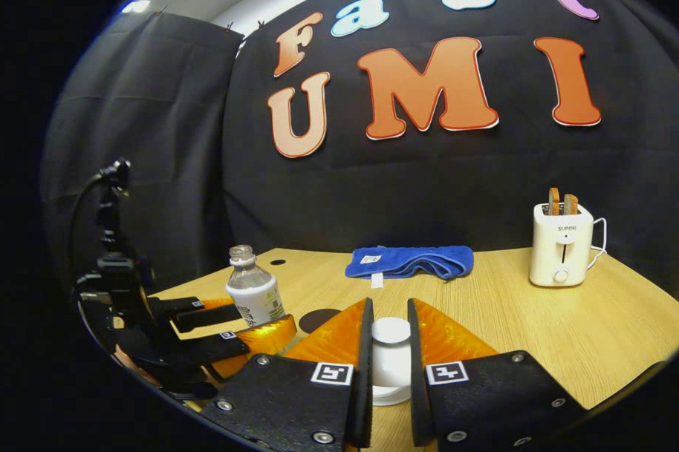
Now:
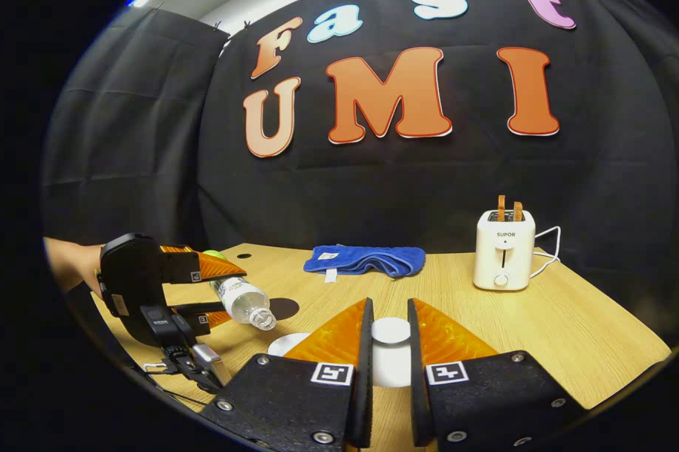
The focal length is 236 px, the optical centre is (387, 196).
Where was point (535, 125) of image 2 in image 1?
[579, 115]
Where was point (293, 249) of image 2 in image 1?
[332, 252]
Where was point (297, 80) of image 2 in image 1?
[326, 75]
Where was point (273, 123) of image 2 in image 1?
[302, 121]
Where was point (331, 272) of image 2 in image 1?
[377, 276]
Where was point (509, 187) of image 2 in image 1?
[556, 179]
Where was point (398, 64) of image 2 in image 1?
[435, 54]
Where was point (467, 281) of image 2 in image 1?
[522, 279]
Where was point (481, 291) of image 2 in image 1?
[538, 288]
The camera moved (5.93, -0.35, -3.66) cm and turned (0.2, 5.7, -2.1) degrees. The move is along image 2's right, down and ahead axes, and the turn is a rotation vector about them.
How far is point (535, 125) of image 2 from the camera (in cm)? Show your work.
Same point in image 1: (579, 115)
Lens distortion: too large to triangulate
Depth by eye: about 48.5 cm
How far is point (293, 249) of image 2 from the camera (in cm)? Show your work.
Same point in image 1: (332, 252)
Lens distortion: too large to triangulate
Depth by eye: about 78.9 cm
